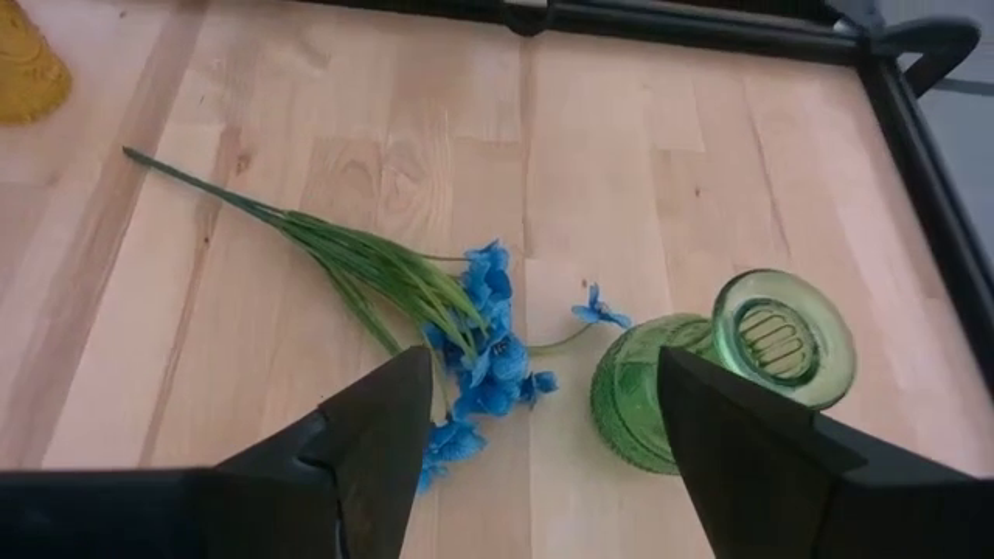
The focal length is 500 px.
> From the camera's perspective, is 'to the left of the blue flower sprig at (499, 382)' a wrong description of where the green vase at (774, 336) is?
yes
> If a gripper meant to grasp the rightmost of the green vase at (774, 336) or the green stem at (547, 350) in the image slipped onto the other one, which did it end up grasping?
the green stem
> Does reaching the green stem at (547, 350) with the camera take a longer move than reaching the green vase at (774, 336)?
yes
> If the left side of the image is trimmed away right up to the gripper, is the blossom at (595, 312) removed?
no
